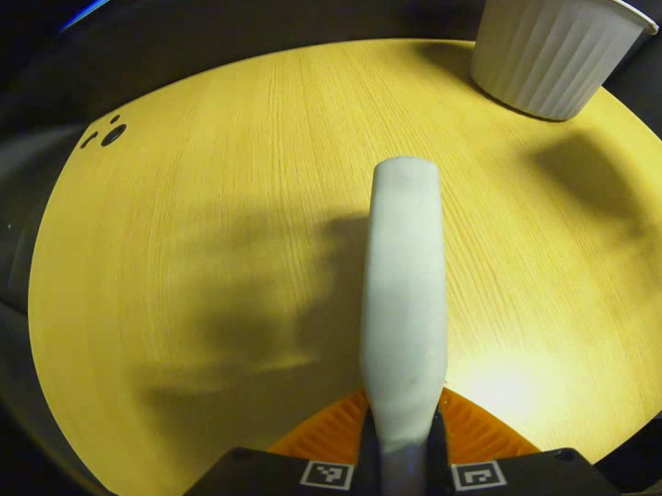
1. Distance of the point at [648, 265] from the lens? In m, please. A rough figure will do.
about 0.17 metres
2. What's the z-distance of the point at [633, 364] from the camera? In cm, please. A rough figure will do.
about 14 centimetres
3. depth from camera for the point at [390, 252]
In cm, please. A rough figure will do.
about 11 centimetres
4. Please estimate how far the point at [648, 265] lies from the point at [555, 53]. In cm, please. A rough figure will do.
about 28 centimetres
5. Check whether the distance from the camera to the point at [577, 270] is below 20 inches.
yes
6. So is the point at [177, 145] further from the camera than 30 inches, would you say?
no
